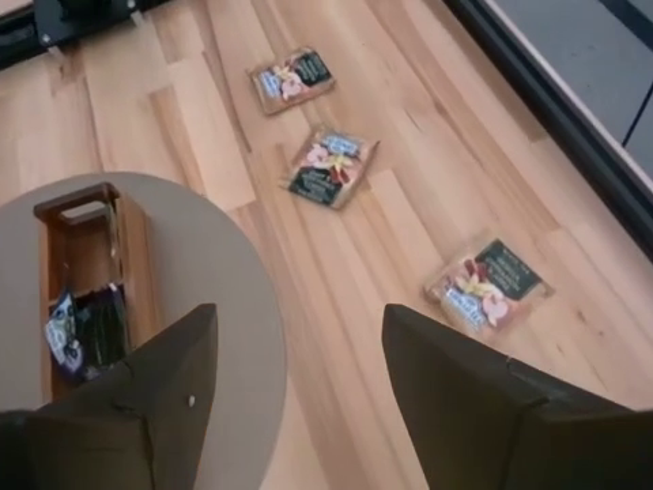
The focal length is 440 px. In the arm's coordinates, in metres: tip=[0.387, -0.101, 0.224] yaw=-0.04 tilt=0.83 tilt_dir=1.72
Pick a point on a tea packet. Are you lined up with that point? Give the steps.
Tea packet: pixel (291, 79)
Spot straight below the gripper: (342, 413)
Gap right in the picture ≈ -0.027 m
Gap up in the picture ≈ 0.316 m
Picture right, in the arm's axes = (cos(yaw), sin(yaw)) = (cos(-0.04), sin(-0.04)) = (0.999, -0.040)
Picture up, in the arm's axes = (-sin(yaw), cos(yaw)) = (0.040, 0.999)
Move = gap right × picture right + gap up × picture up = -0.027 × (0.999, -0.040) + 0.316 × (0.040, 0.999) = (-0.014, 0.317) m
New position = tip + move = (0.387, -0.101) + (-0.014, 0.317) = (0.373, 0.216) m
Length of the move = √((-0.014)² + 0.317²) = 0.317 m
Lined up (within 0.02 m)? 0.317 ≥ 0.02, so no
